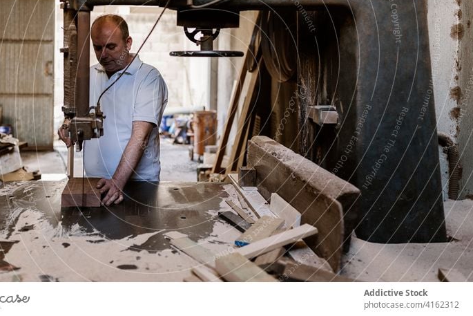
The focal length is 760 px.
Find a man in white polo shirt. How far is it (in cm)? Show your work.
Location: (122, 113)
Endpoints: (118, 16), (121, 201)
Apparent span = √((121 - 118)² + (201 - 16)²) = 185 px
True span ≈ 91.0 cm
Distance from the camera = focal length · true span / apparent span = 760 · 91.0 / 185 = 373.8 cm
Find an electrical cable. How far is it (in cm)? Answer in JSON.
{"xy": [138, 50], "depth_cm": 310.0}
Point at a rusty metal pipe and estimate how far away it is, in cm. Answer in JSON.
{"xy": [83, 28], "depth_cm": 281.4}
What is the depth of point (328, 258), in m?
2.510
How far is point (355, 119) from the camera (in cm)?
284.2
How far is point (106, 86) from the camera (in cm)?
378.9
